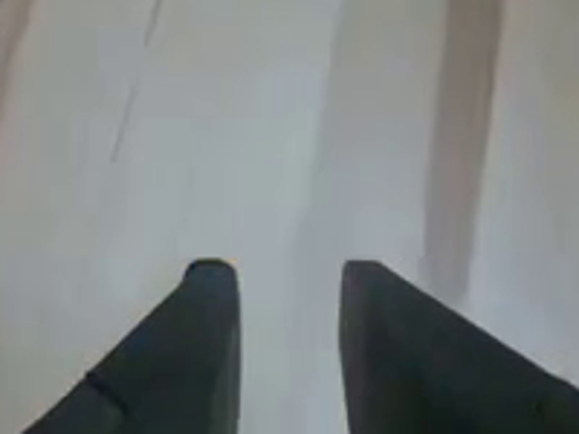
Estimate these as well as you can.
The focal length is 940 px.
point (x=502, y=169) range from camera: 24 centimeters.
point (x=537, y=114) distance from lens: 25 centimeters.
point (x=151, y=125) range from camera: 23 centimeters.
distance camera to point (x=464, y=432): 7 centimeters.
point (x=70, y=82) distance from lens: 22 centimeters.
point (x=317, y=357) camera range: 23 centimeters.
